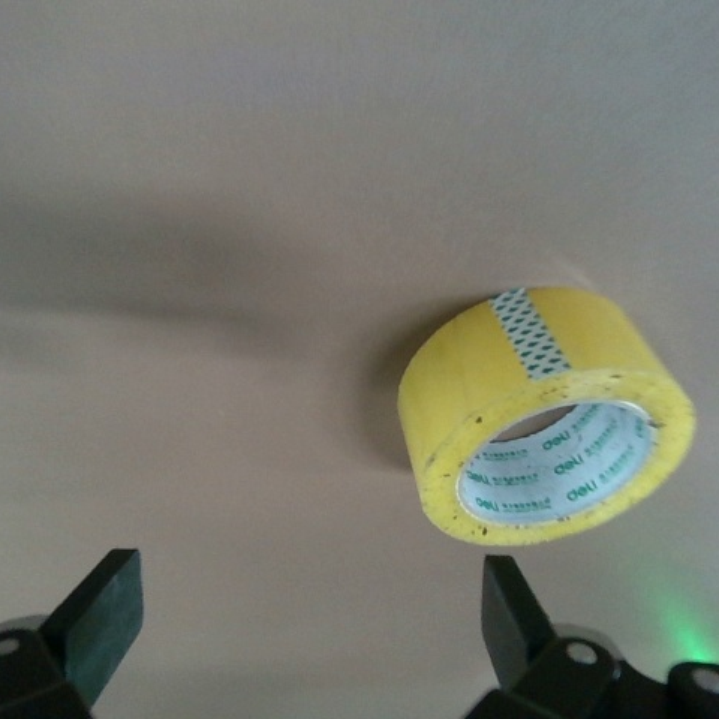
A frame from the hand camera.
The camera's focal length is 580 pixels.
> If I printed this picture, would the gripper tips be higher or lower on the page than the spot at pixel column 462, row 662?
higher
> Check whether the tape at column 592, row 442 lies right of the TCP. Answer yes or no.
yes
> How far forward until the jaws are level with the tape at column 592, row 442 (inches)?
4 inches
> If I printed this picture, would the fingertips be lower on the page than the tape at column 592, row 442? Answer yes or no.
yes
